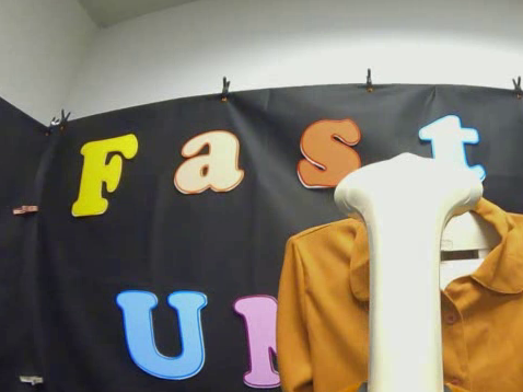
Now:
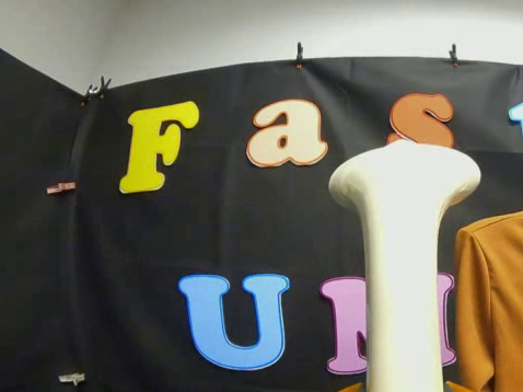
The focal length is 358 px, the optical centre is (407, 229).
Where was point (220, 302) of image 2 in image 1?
[150, 316]
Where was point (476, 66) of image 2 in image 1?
[391, 89]
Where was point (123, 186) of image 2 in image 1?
[74, 210]
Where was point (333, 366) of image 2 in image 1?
[248, 378]
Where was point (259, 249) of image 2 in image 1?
[183, 268]
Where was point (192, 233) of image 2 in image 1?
[128, 253]
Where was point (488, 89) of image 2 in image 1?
[400, 111]
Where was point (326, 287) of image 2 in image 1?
[239, 304]
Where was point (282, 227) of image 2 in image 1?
[201, 248]
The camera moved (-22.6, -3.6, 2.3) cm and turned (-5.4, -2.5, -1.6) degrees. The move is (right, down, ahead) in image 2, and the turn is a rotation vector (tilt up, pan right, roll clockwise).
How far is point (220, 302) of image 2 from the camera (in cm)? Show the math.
In image 1: (150, 316)
Lens distortion: too large to triangulate
Estimated depth ≈ 87.6 cm
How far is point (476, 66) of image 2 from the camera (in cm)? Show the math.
In image 1: (391, 89)
Lens distortion: too large to triangulate
Estimated depth ≈ 110.9 cm
